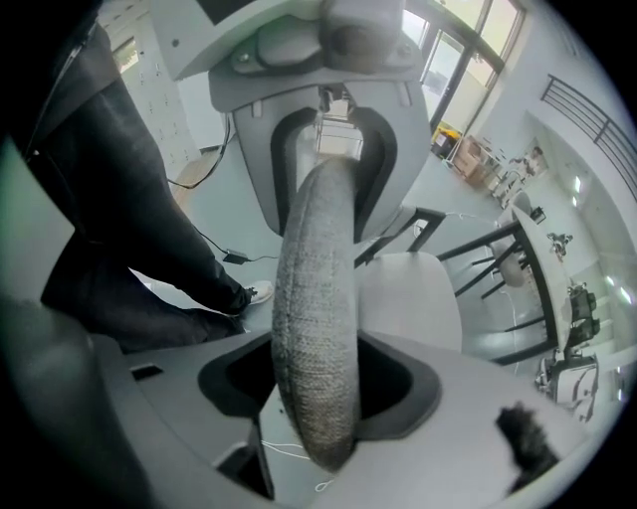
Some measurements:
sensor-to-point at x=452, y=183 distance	1895 millimetres
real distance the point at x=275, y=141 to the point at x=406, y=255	593 millimetres
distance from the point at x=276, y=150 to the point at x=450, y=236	1820 millimetres
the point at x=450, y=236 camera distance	1270 millimetres
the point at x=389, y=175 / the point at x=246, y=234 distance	1158 millimetres
